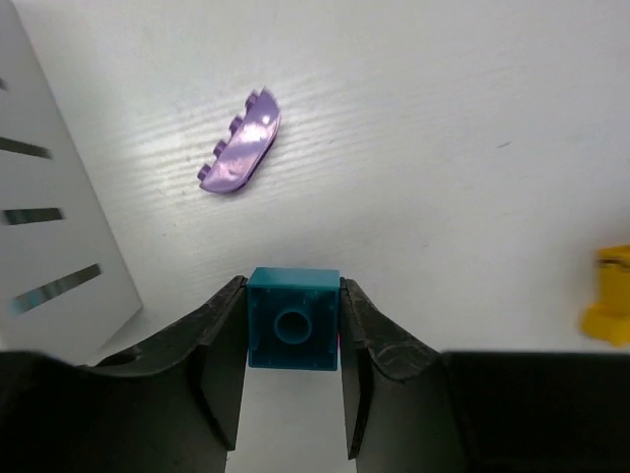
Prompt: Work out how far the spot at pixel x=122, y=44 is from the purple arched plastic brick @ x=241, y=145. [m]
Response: 0.097

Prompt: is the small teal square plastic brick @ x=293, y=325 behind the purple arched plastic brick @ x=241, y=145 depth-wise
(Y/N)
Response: N.

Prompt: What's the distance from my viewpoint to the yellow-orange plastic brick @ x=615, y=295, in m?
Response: 0.274

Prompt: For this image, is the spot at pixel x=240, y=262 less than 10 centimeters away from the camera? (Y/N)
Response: N.

